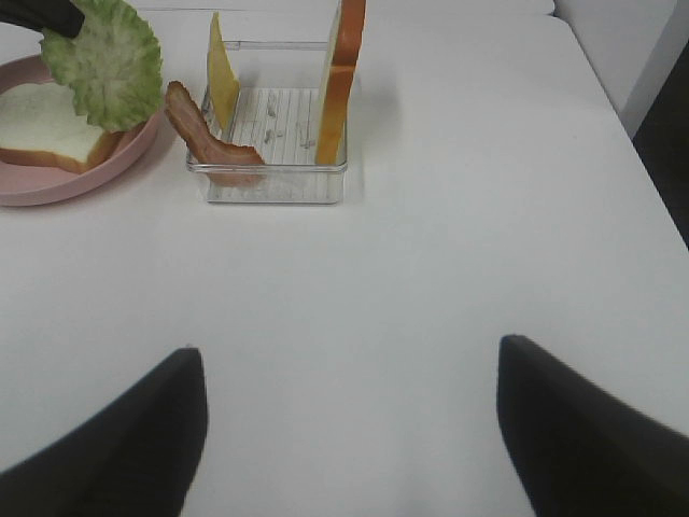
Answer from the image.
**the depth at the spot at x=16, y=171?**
0.486 metres

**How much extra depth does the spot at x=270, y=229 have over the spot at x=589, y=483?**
0.370 metres

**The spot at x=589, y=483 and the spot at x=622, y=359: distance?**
0.338 metres

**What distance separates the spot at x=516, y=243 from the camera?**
0.444 metres

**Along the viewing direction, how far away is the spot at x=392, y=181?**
0.491 metres

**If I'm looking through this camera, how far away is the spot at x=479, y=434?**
0.342 metres

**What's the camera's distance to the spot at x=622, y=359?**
0.378 metres

